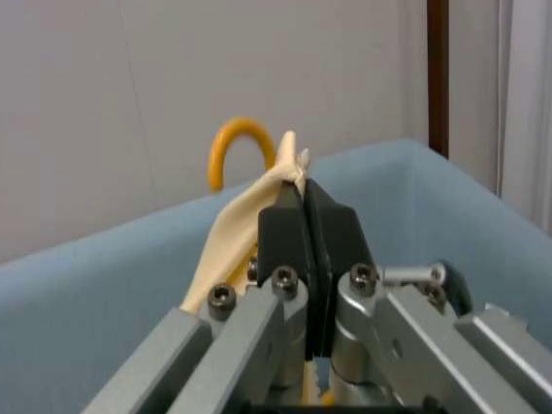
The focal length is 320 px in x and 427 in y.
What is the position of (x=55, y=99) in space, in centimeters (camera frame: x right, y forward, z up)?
(-39.4, 54.6, 14.4)

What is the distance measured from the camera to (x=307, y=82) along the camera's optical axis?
0.729 metres

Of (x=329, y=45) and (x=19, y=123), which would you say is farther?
(x=329, y=45)

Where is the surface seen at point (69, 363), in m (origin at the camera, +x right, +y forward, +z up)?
(-0.373, 0.555, -0.211)

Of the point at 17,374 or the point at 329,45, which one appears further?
the point at 329,45

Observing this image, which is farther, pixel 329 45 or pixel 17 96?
pixel 329 45

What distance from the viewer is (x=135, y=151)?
62.8cm

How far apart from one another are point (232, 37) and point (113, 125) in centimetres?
27.4

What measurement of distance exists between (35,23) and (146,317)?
430mm

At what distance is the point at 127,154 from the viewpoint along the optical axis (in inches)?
24.52

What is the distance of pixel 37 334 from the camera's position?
53.2 cm

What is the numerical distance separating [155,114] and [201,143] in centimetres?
10.1

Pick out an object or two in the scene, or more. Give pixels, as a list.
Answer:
- cloth (234, 239)

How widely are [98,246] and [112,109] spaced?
19.8 cm

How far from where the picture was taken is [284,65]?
0.702 metres

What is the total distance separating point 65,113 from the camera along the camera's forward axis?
0.557 m

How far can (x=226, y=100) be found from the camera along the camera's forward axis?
2.209 ft

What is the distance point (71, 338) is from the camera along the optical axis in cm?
55.0
